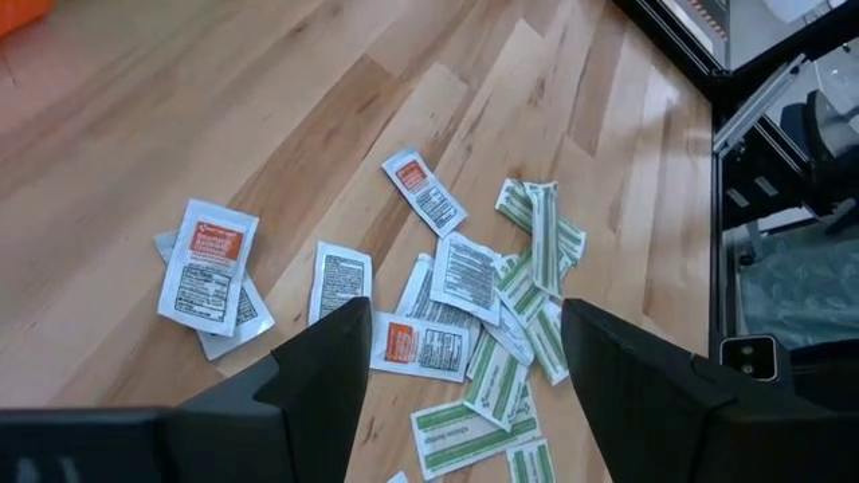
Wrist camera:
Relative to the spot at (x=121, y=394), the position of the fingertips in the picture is higher.
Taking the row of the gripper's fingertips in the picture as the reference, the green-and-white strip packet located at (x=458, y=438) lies below it.
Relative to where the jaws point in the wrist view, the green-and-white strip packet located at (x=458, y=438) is 0.131 m down.
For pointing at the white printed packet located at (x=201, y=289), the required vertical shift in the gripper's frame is down.
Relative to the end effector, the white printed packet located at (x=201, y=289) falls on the left.
